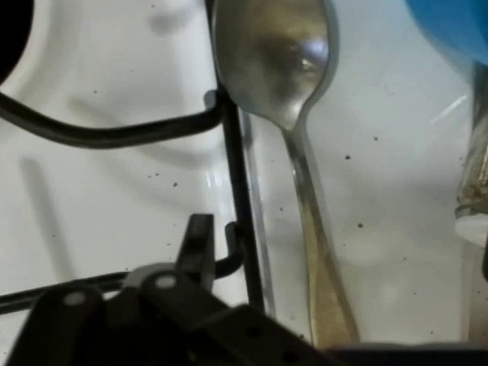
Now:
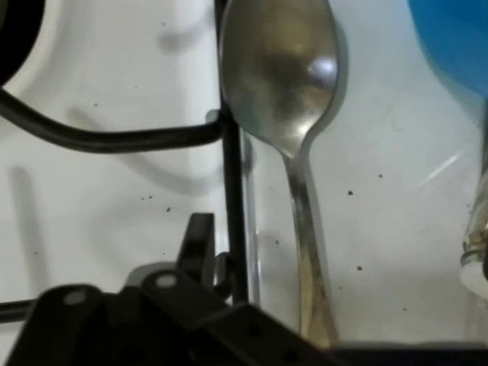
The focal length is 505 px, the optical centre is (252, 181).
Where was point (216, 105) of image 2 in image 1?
[212, 84]
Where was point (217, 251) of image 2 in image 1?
[225, 219]
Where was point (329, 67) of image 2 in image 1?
[320, 40]
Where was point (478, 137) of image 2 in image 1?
[468, 93]
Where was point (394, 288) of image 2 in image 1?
[394, 241]
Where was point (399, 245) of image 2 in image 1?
[397, 201]
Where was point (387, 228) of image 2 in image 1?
[384, 186]
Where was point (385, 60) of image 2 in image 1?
[374, 26]
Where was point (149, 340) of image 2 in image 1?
on the gripper
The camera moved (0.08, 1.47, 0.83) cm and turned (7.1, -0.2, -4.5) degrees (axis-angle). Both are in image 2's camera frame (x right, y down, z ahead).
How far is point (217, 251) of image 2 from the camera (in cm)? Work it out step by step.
Same point in image 1: (225, 219)
Lens distortion: small
Corrected for the turn = (225, 219) rotated by (-7.1, 0.2, 4.5) degrees = (221, 281)
Shift in y = 281 - 251 = 30 px
Pixels from centre = 281 - 181 = 100 px
Depth = (focal length * move down - pixels from centre * move ahead) / shift = (505 * 1.47 - 100 * 0.83) / 30 = (742.35 - 83) / 30 = 659.35 / 30 = 22.0 cm
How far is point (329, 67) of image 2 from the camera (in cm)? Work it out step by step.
Same point in image 1: (320, 40)
Lens distortion: small
Corrected for the turn = (320, 40) rotated by (-7.1, 0.2, 4.5) degrees = (328, 111)
Shift in y = 111 - 67 = 44 px
Pixels from centre = 111 - 181 = -70 px
Depth = (focal length * move down - pixels from centre * move ahead) / shift = (505 * 1.47 - (-70) * 0.83) / 44 = (742.35 - (-58.1)) / 44 = 800.45 / 44 = 18.2 cm
